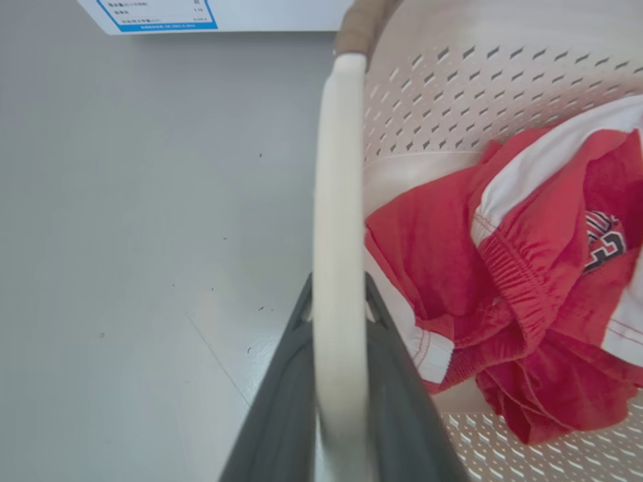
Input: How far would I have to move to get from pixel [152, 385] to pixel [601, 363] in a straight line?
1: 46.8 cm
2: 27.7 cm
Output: 2
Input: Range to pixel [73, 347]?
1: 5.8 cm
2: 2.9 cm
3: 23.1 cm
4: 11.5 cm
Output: 3
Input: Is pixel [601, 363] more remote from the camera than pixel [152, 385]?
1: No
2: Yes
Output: 1
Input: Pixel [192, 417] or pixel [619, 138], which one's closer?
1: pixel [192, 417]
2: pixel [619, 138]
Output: 2
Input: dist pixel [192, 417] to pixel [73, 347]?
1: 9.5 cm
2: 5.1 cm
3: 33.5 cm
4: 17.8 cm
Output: 1
